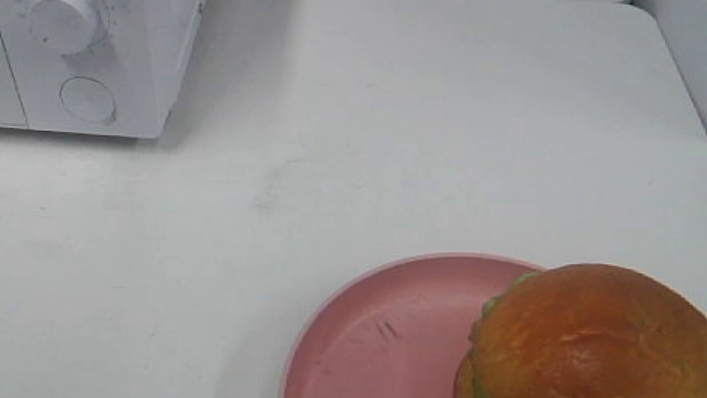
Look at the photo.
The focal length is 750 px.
Measured from the camera, the farther of the round button at (86,98) and the burger is the round button.
The distance from the camera to the microwave is nineteen inches.
